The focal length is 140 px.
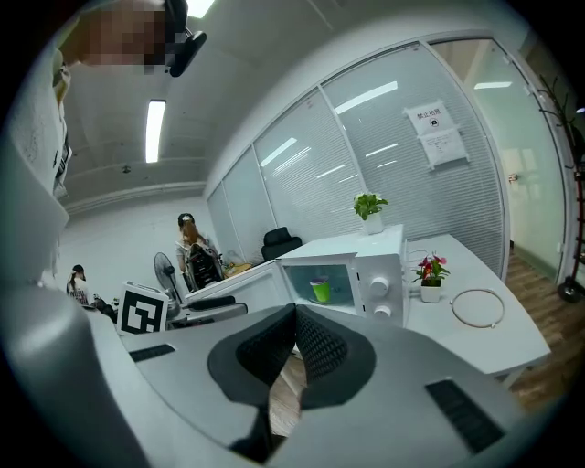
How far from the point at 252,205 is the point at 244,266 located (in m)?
0.967

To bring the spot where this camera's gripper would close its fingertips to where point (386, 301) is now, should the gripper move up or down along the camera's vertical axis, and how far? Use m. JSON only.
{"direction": "down", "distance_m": 0.101}

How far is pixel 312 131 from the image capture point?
1179mm

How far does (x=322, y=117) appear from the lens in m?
1.080

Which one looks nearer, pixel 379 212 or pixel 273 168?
pixel 379 212

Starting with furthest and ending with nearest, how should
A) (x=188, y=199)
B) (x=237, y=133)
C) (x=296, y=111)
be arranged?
(x=188, y=199)
(x=237, y=133)
(x=296, y=111)

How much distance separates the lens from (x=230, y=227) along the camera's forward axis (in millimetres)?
2561

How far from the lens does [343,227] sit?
1244 millimetres

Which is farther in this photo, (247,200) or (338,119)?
(247,200)

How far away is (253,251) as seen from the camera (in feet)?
7.368

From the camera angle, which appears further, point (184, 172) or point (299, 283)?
point (184, 172)

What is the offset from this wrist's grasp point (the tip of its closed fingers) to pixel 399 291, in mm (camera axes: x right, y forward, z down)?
(234, 136, 70)

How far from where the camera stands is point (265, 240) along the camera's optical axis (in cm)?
164.9

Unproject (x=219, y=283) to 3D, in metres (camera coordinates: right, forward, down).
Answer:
(-0.261, 0.433, 0.174)

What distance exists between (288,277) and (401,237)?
17.46 inches

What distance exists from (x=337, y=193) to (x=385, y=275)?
1.069m

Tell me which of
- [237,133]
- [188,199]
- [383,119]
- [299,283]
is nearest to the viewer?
[299,283]

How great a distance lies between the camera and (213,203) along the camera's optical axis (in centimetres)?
286.8

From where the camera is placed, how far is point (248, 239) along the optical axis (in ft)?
7.425

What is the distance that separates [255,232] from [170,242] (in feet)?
7.064

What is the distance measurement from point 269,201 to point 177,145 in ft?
9.202

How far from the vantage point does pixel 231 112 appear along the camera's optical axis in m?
1.819

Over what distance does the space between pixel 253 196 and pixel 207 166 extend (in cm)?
196.4

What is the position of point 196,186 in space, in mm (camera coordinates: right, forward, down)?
(-2342, 2811, -1140)

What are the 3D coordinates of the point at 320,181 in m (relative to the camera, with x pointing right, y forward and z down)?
(0.251, 1.274, -0.513)

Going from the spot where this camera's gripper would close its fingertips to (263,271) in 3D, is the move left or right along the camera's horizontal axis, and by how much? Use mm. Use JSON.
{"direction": "left", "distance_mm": 113}

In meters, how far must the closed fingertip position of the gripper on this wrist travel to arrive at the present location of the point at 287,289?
0.497
